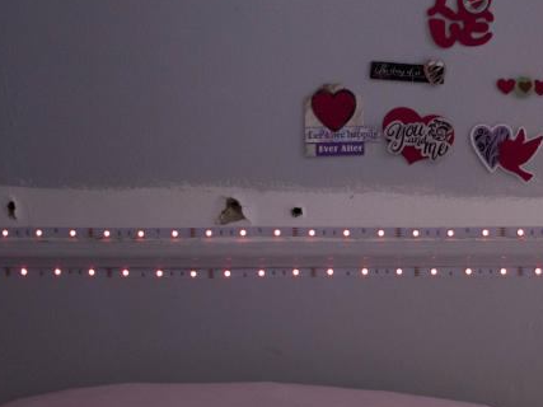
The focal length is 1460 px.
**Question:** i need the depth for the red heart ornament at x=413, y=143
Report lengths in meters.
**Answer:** 1.566 m

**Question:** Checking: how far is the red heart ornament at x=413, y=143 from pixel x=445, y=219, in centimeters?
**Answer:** 8.9 cm

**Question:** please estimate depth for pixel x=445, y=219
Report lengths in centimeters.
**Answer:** 157.2 cm

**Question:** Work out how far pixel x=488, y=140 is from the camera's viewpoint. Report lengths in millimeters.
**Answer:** 1561 mm

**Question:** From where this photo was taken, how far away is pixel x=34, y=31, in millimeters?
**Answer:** 1594 mm

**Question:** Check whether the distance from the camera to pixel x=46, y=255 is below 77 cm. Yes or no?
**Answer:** No

